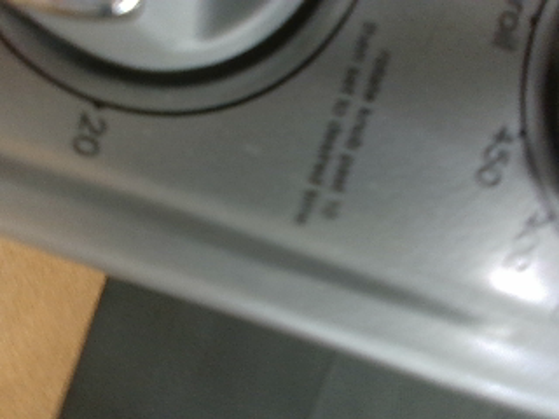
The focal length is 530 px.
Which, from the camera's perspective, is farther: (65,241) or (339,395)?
(339,395)

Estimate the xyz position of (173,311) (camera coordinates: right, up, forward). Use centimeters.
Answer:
(-9.1, -8.4, 43.0)

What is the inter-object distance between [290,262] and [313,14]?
0.03m

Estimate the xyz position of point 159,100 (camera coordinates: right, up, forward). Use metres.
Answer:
(-0.013, 0.011, 0.055)

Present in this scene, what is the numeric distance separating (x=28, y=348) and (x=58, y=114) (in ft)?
1.09

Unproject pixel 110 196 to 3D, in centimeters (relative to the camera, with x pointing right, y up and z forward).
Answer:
(-1.8, 0.1, 5.5)

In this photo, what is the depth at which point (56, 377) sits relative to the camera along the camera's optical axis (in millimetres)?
409

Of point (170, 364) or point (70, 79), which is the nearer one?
point (70, 79)

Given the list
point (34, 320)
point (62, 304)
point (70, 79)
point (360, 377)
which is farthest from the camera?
point (360, 377)

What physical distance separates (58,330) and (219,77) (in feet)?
1.22

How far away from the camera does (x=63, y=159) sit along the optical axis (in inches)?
2.15

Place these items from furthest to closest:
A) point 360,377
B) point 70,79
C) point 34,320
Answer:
1. point 360,377
2. point 34,320
3. point 70,79

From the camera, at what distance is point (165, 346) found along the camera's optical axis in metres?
0.43

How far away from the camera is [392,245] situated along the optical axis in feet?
0.19

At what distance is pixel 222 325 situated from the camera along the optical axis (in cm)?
42.6

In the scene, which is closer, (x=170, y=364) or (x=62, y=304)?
(x=62, y=304)

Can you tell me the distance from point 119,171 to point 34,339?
0.33 m

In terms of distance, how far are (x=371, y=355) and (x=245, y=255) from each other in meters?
0.02

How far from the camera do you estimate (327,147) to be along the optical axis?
0.06m

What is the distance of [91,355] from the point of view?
43.9 centimetres

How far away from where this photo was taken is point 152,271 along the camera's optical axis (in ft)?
0.18

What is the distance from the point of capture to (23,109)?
54mm
